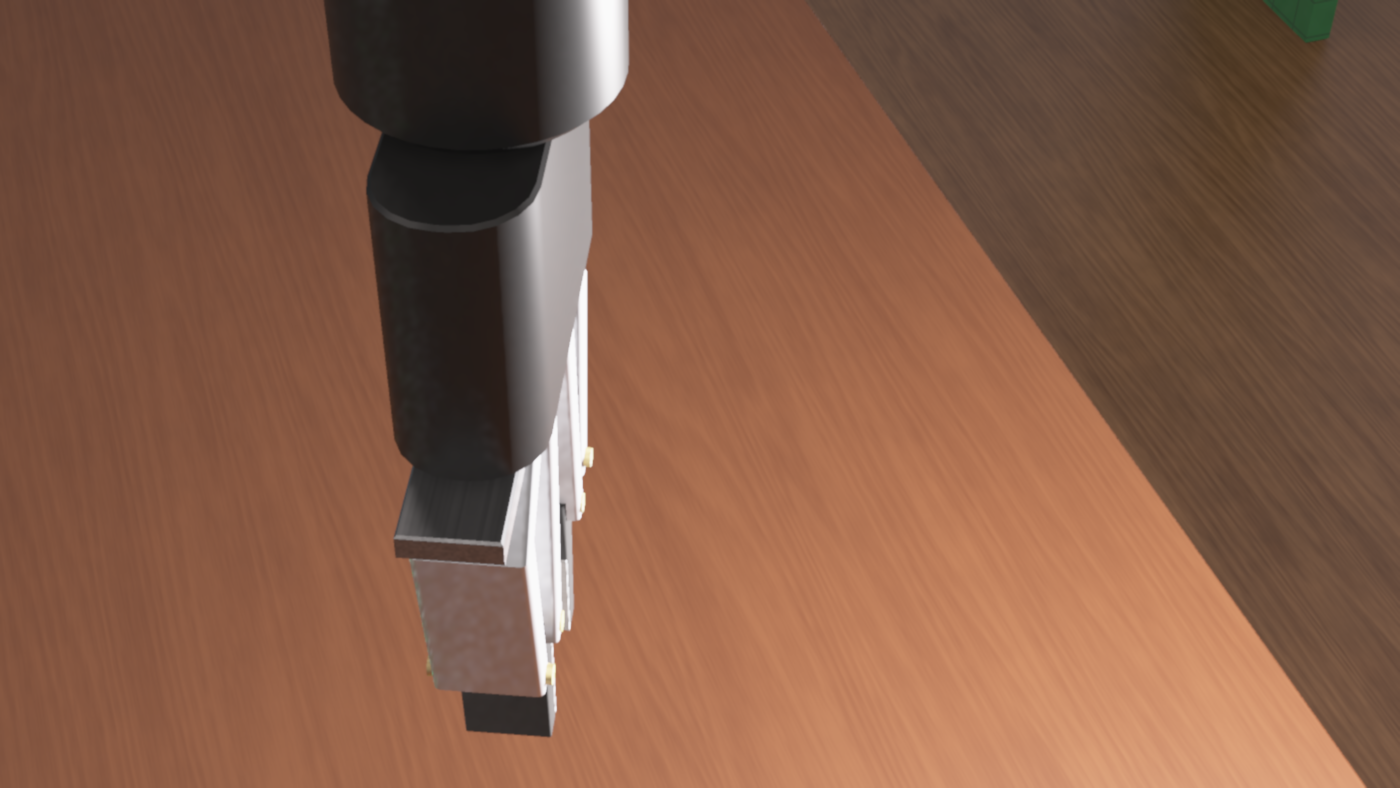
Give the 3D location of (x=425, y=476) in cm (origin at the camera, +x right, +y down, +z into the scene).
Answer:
(-5.1, 1.5, 40.6)

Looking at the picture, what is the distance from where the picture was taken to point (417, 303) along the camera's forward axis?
0.38m

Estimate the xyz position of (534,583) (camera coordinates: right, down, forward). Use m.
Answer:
(-0.033, 0.037, 0.428)

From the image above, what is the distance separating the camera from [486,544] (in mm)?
394

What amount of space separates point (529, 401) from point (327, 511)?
684mm

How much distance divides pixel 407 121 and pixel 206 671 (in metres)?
0.66

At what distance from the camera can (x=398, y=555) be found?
1.304ft

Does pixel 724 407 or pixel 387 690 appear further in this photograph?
pixel 724 407

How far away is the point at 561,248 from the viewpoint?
408mm

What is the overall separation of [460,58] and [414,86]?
0.01m

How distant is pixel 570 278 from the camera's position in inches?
16.77

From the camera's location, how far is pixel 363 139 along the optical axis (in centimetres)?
129.6

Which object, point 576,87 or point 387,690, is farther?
point 387,690

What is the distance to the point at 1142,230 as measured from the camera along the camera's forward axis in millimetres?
2445

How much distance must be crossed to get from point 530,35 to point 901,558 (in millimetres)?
705

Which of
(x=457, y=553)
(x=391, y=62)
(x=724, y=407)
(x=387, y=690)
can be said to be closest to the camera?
(x=391, y=62)

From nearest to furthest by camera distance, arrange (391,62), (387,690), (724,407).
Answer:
(391,62), (387,690), (724,407)

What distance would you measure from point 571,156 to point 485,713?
14.1 centimetres

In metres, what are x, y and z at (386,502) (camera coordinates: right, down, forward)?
(-0.154, 0.053, 1.067)

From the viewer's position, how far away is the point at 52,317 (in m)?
1.17

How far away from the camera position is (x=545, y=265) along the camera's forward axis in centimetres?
38.7

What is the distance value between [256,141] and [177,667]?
1.354ft
